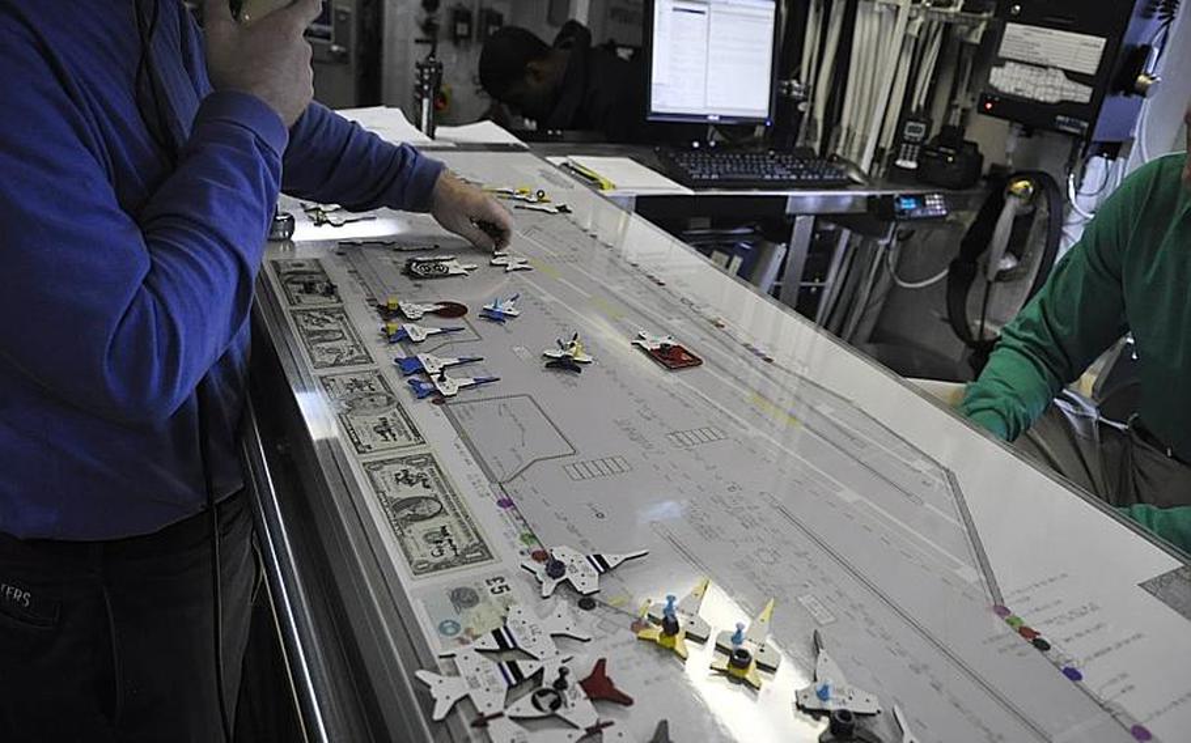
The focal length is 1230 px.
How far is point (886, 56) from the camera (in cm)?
264.2
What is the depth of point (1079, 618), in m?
1.209
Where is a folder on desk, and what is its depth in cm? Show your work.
Position in the image: (618, 175)
Endpoints: (549, 158), (691, 191)
Apparent size = √((691 − 549)² + (191 − 158)²) = 146 px
True size ≈ 27.2 cm
Depth = focal length × true size ÷ apparent size = 1230 × 27.2 ÷ 146 = 229.2 cm
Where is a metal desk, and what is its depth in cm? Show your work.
Position in the image: (766, 198)
Endpoints: (530, 147), (970, 206)
Apparent size = √((970 − 530)² + (206 − 147)²) = 444 px
True size ≈ 87.6 cm
Depth = focal length × true size ÷ apparent size = 1230 × 87.6 ÷ 444 = 242.7 cm
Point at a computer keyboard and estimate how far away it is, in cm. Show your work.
Position in the image: (749, 168)
Endpoints: (662, 165), (853, 181)
Apparent size = √((853 − 662)² + (181 − 165)²) = 192 px
True size ≈ 37.6 cm
Depth = focal length × true size ÷ apparent size = 1230 × 37.6 ÷ 192 = 240.9 cm
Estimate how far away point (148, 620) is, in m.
1.350
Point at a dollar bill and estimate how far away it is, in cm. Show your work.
Position in the image: (427, 514)
Endpoints: (385, 459), (465, 565)
Apparent size = √((465 − 385)² + (565 − 459)²) = 133 px
True size ≈ 13.0 cm
Depth = focal length × true size ÷ apparent size = 1230 × 13.0 ÷ 133 = 120.2 cm
